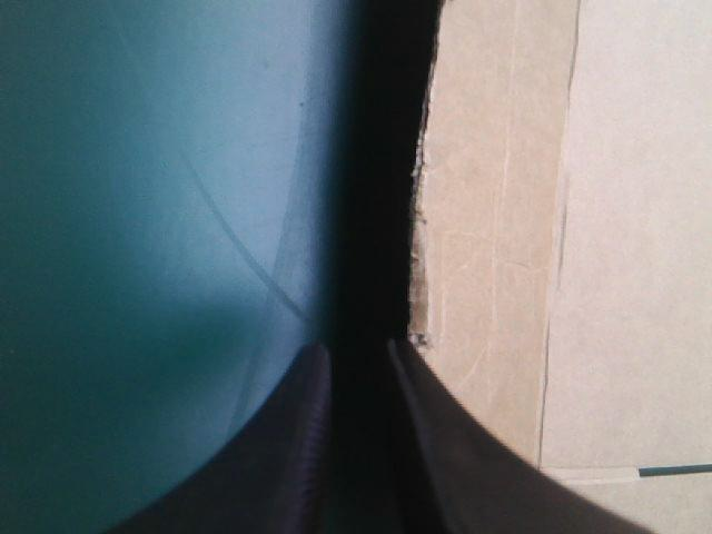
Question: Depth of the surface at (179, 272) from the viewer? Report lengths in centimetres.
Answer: about 16 centimetres

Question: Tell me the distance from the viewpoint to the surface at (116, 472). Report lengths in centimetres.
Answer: about 16 centimetres

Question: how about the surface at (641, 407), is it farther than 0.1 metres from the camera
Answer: yes

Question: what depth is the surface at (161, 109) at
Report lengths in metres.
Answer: about 0.16 metres

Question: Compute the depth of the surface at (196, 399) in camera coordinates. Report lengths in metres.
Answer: about 0.16 metres

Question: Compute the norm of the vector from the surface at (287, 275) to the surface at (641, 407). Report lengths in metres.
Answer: about 0.17 metres

